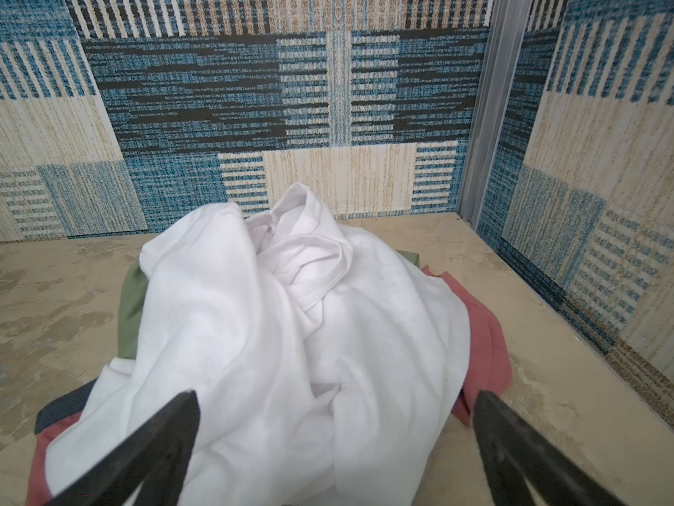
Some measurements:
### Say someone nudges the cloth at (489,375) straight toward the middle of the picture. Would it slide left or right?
left

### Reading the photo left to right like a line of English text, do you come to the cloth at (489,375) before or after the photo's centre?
after

